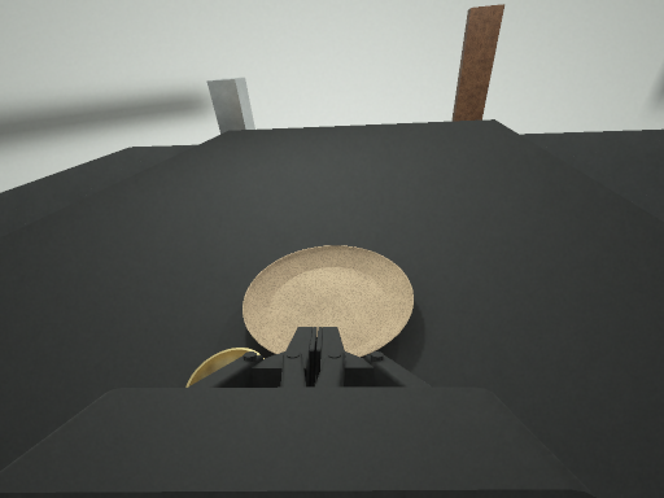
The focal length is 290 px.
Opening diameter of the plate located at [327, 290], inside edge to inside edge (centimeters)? Around 17 cm.
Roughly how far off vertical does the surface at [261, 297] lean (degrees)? Around 53°.
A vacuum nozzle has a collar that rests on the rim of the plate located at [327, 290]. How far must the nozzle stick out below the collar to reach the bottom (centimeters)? Around 2 cm.
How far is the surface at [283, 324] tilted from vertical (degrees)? Around 90°.
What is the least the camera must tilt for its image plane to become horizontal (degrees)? Around 57°.
